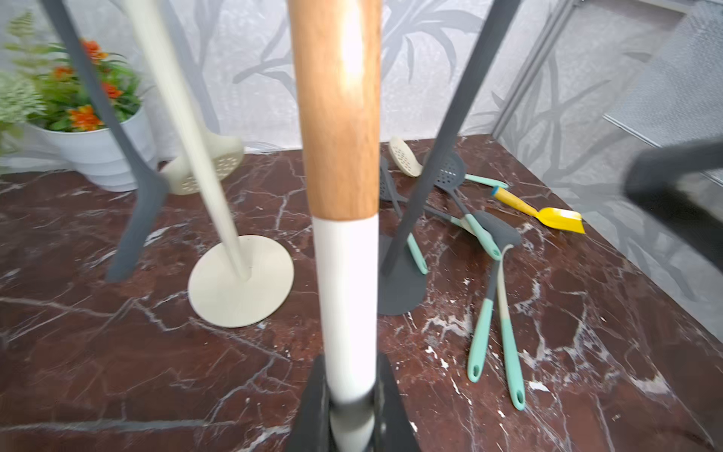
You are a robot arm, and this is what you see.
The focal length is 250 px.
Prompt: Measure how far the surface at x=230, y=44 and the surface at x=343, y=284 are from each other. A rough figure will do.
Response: About 54 cm

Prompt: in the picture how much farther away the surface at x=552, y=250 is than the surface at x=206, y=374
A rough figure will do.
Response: About 23 cm

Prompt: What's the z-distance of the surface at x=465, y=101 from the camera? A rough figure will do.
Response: About 22 cm

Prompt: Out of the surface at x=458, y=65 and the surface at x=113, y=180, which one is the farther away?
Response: The surface at x=458, y=65

